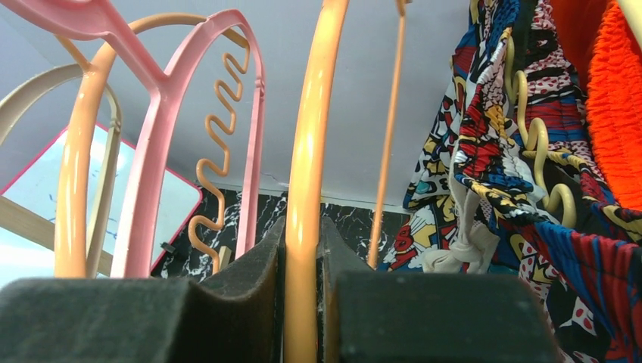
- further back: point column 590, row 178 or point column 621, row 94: Point column 621, row 94
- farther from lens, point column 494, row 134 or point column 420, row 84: Point column 420, row 84
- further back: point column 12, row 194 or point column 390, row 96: Point column 12, row 194
